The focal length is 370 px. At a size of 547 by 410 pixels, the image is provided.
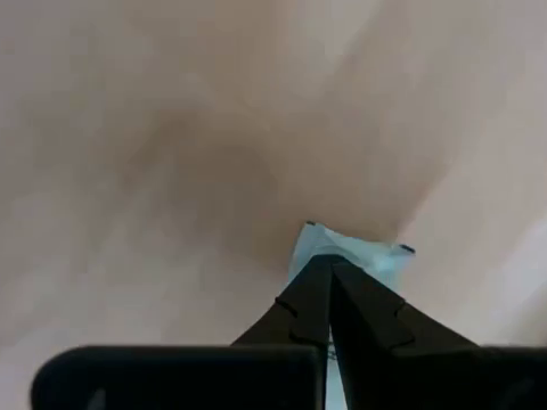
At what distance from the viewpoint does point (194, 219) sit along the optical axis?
9.2 centimetres

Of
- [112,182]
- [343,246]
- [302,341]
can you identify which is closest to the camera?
[302,341]

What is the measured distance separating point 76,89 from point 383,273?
0.095 metres

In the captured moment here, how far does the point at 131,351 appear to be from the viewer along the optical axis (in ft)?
0.117

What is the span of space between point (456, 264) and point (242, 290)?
2.89 inches

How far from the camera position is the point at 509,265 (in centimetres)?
13.0

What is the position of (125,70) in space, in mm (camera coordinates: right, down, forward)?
(-30, -27, 75)

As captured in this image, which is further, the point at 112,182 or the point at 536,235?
the point at 536,235

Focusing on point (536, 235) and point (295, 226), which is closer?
point (295, 226)

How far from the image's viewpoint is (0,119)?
0.073 metres

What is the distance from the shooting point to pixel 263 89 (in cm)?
8.4

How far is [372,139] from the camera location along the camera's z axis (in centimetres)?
9.6

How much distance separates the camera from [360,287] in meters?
0.081

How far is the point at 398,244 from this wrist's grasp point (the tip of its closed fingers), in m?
0.024

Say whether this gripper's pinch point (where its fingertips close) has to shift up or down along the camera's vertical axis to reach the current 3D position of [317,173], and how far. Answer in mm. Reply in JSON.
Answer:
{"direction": "up", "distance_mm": 27}

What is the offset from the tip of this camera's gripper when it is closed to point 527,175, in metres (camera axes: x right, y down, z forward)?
(0.066, -0.028, 0.006)

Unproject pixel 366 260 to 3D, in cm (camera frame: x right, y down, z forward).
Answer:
(2.8, 1.7, 11.1)

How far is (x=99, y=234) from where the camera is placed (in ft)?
0.286

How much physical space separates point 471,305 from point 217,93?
117mm

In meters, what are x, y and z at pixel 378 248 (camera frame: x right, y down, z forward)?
(0.032, 0.013, 0.110)

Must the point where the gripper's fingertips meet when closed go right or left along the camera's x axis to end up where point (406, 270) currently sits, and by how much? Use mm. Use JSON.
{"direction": "right", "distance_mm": 27}

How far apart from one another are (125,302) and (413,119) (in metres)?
0.089

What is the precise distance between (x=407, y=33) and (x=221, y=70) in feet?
0.149

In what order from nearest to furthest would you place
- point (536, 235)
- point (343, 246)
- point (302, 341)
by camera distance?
point (302, 341) < point (343, 246) < point (536, 235)

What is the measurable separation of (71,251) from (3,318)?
0.023 meters

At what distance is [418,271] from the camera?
119mm

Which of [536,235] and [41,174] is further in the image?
[536,235]
